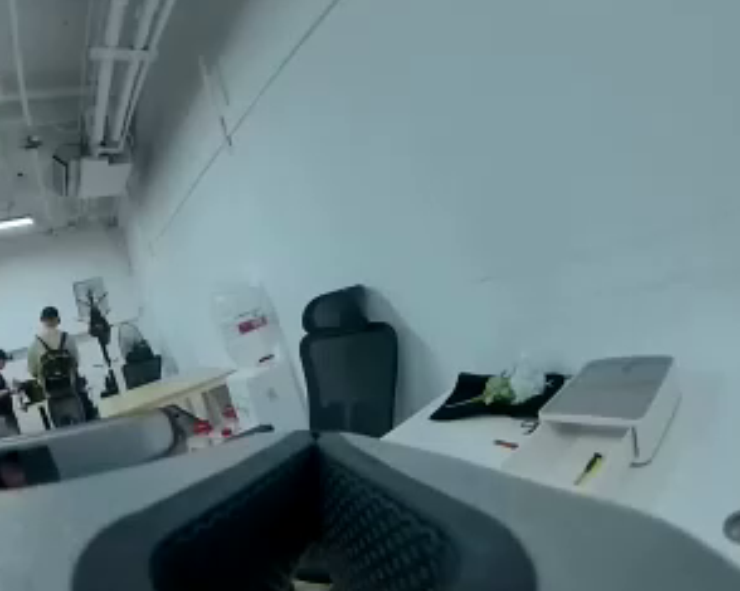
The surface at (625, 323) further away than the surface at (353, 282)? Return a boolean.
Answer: false
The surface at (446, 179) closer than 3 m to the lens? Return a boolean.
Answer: true
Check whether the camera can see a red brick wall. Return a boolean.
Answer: false
